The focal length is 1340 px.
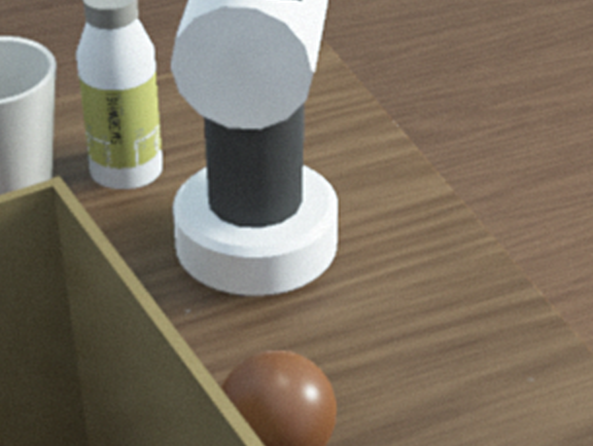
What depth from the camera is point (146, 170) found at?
2.670ft

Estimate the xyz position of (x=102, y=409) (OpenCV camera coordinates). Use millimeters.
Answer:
(-84, 81, 579)

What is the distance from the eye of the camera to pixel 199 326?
71.8 centimetres

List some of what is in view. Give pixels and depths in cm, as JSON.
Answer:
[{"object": "ball", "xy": [284, 404], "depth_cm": 60.3}, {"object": "bottle", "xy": [117, 90], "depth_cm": 77.2}, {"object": "cup", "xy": [0, 129], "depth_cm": 75.7}]

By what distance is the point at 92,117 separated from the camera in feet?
2.590

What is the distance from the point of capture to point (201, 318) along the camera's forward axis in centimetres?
72.3

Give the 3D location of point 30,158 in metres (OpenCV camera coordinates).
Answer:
(-0.156, -0.037, 0.782)

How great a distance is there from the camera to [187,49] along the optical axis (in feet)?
2.133

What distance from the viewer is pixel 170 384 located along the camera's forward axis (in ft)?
1.562

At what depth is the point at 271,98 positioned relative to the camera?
0.662m

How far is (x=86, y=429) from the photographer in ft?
2.026

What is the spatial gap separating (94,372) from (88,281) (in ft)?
0.187
